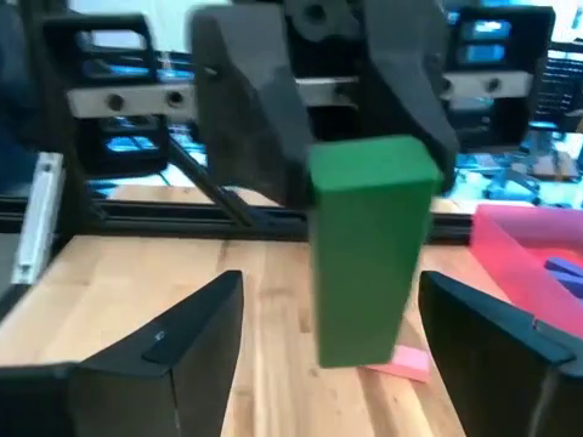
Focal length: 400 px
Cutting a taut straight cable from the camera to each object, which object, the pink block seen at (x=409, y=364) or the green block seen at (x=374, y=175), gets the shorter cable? the green block
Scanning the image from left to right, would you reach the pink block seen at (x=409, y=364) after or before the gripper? after
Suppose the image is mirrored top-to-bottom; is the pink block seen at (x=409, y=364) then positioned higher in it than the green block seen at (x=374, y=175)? yes
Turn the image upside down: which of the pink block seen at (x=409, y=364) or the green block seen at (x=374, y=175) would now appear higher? the pink block
